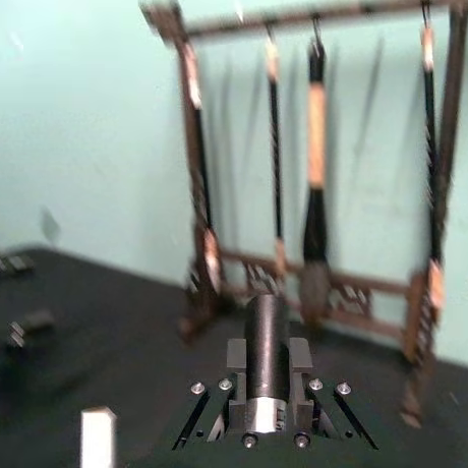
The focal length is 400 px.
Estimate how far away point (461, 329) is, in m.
0.39
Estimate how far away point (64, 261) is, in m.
0.70
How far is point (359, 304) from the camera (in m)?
0.39
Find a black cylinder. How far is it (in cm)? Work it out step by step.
Position in the image: (266, 328)
Endpoints: (266, 295), (268, 397)
Span in the image = sqrt((268 - 266)^2 + (397 - 295)^2) = 102 px
True span ≈ 4.1 cm
Distance = focal length * true span / span in the image = 400 * 4.1 / 102 = 16.1 cm
